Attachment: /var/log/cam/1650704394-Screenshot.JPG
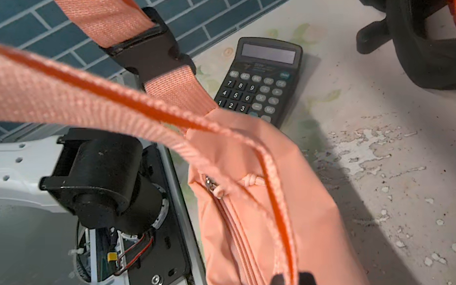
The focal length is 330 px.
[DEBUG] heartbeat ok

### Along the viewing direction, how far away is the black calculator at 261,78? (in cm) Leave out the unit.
49.3

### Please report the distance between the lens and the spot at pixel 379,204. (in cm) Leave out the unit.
36.3

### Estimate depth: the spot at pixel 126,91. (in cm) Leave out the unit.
9.0

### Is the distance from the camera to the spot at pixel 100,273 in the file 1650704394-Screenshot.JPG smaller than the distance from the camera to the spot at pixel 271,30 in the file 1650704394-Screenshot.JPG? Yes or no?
yes

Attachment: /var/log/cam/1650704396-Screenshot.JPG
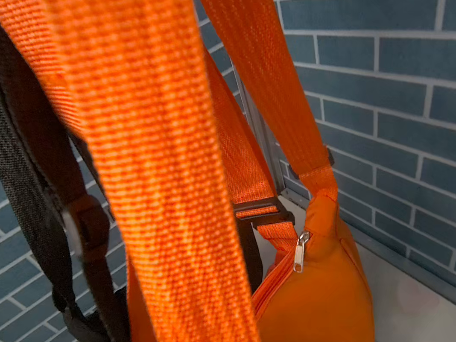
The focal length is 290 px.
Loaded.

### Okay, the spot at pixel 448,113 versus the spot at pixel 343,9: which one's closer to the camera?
spot at pixel 448,113

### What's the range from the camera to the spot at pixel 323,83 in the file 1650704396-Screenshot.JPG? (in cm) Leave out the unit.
41.7

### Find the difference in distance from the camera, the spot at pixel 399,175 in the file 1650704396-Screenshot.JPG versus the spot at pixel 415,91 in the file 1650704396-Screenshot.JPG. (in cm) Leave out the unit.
6.7

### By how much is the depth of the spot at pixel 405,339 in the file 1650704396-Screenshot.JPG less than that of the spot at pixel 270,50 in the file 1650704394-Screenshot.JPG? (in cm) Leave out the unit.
15.8

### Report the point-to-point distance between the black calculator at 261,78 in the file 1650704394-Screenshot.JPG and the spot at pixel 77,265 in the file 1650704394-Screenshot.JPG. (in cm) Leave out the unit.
33.1

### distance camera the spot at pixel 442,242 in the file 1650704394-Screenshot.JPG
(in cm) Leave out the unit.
31.9

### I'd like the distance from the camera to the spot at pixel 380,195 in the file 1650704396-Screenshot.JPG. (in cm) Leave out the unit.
42.4

